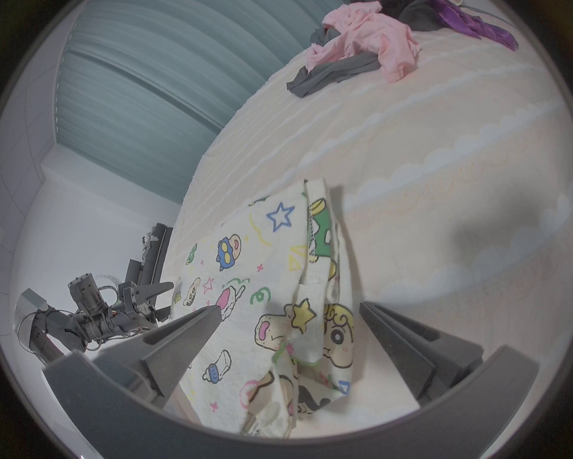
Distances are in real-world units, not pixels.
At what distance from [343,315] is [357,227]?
62mm

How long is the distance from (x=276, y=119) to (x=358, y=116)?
22.7cm

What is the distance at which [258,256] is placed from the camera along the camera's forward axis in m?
0.14

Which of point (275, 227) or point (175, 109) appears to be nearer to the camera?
point (275, 227)

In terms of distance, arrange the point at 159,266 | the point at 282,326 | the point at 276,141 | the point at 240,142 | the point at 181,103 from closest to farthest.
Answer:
the point at 282,326, the point at 276,141, the point at 240,142, the point at 181,103, the point at 159,266

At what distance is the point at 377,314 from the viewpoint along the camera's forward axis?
0.221ft

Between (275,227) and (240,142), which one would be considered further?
(240,142)

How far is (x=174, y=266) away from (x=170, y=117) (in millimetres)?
1534

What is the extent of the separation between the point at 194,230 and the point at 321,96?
0.46 m

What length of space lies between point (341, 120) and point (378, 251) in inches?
6.28

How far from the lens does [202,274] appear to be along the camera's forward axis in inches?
8.02

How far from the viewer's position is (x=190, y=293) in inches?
7.98

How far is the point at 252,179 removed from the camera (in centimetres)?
25.6

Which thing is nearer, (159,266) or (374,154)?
(374,154)

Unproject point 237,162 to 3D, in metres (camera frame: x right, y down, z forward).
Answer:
(-0.120, -0.169, 0.357)

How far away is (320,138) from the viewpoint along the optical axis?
0.17m

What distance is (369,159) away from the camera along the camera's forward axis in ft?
0.38

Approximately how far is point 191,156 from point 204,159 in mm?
793

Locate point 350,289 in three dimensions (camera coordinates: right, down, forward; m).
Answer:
(0.040, 0.036, 0.088)

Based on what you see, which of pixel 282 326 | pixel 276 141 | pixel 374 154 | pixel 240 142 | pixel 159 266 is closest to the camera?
pixel 282 326

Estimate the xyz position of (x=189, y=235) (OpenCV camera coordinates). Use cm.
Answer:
(-31.7, 1.5, 45.8)

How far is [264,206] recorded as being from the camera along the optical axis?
0.475ft

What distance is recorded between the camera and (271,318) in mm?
99
